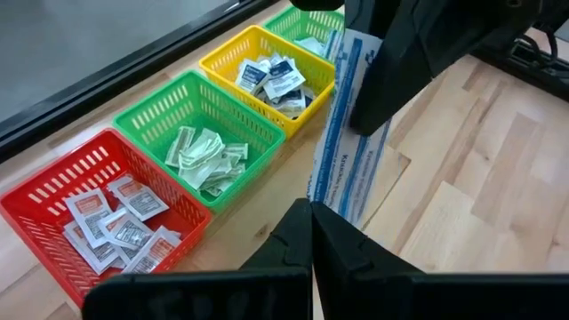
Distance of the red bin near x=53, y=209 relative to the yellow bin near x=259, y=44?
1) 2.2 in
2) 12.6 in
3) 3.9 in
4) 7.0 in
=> 2)
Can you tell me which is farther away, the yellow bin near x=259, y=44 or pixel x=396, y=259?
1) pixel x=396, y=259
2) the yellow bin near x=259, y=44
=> 2)
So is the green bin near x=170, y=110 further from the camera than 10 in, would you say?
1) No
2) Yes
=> 2)
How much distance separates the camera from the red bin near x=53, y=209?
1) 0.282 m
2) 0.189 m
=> 1)
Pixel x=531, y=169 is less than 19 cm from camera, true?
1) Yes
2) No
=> 2)
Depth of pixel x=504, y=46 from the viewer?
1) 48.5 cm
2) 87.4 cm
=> 1)
